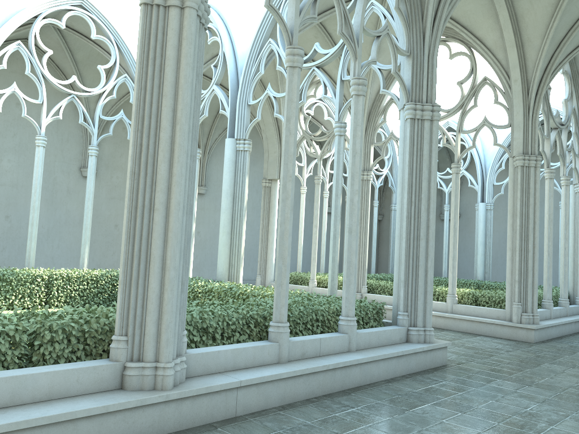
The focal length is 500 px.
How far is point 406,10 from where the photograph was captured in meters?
7.91

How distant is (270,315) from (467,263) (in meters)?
21.0

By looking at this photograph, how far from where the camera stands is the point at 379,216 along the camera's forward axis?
94.9ft

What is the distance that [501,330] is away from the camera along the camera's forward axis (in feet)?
36.3

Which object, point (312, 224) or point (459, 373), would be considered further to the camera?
point (312, 224)

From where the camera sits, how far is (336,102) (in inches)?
365

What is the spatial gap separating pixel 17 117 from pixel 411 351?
46.1 ft

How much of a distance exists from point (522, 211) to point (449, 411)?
698cm

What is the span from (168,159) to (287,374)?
8.38 ft

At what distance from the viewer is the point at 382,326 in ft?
25.8

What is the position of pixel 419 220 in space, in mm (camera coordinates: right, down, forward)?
(2014, 48, 7782)

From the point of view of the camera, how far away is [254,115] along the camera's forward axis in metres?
17.4

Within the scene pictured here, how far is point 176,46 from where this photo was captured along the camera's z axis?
182 inches

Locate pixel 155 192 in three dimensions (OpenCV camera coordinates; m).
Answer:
(-1.20, -0.22, 4.51)

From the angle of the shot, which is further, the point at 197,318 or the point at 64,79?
the point at 64,79

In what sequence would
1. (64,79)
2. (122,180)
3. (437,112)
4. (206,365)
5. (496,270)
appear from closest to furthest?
(206,365), (437,112), (64,79), (122,180), (496,270)

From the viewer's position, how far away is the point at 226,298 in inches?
371

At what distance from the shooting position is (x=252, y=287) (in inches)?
356

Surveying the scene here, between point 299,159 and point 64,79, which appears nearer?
point 64,79

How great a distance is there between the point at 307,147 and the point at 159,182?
14.4 meters

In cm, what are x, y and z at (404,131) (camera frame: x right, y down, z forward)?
(187, -139, 816)

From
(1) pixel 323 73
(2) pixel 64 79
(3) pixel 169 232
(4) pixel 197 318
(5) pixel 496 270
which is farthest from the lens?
(5) pixel 496 270

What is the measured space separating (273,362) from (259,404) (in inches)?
24.8
